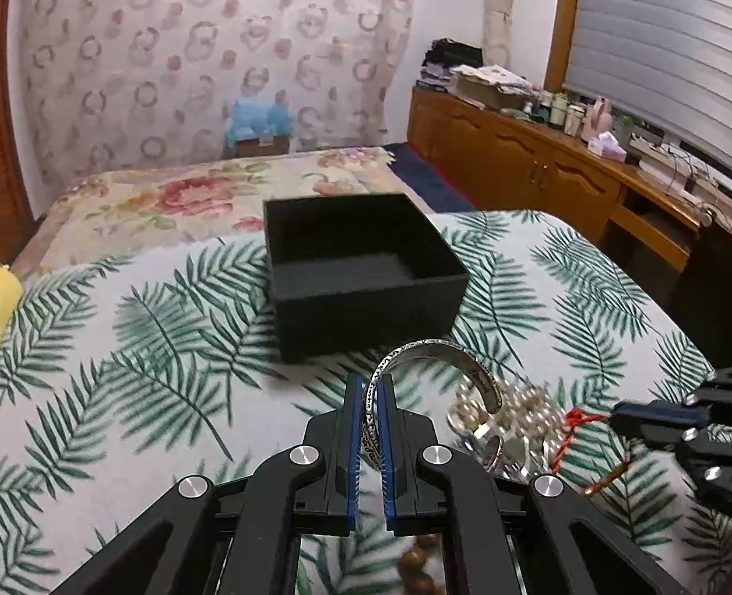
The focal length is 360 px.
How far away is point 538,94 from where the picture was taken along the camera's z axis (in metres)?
1.50

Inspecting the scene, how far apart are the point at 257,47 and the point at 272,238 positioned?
1899mm

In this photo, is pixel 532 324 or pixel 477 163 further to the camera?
pixel 477 163

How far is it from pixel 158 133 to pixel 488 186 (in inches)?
71.15

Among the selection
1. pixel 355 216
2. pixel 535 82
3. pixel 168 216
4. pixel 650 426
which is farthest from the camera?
pixel 535 82

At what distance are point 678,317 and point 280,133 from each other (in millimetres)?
1960

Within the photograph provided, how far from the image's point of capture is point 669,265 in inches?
41.59

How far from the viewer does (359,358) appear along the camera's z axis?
241mm

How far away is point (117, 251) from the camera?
2.486 ft

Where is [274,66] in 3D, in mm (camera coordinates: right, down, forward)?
(-516, -1293, 1669)

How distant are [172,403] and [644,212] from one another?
145.8cm

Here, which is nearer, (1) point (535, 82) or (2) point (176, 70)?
(2) point (176, 70)

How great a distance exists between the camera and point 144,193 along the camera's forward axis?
101.2cm

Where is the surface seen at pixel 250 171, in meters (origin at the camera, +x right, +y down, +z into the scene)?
(-0.415, -0.451, 1.191)

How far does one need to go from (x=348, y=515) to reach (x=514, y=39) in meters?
2.40

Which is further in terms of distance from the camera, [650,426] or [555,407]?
[555,407]

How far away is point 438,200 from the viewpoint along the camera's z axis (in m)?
1.13

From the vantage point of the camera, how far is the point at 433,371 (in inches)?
9.38

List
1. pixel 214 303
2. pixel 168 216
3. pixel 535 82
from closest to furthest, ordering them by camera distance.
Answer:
pixel 214 303 < pixel 168 216 < pixel 535 82

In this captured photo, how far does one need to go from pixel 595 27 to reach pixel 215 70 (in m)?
2.05

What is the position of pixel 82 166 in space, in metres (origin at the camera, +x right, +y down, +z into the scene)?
(-1.627, -0.745, 1.473)

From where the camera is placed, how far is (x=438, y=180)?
1.25 metres

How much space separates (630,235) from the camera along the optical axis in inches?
47.41
